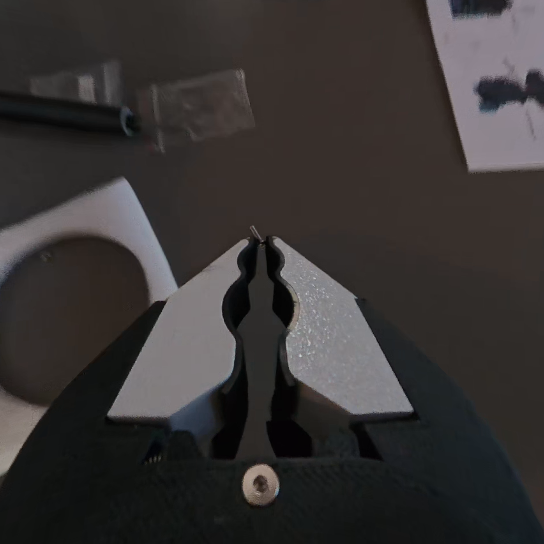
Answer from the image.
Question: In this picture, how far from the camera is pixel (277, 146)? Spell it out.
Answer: Two hundred one millimetres.

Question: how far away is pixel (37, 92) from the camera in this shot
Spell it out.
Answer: Two hundred ten millimetres.

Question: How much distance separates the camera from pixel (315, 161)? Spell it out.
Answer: One hundred ninety-eight millimetres.

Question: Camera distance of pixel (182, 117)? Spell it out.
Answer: Two hundred five millimetres.

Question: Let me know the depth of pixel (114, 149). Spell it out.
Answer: One hundred ninety-nine millimetres.

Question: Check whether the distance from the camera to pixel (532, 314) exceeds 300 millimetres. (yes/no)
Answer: No.

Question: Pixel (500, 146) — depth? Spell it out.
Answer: Two hundred two millimetres.

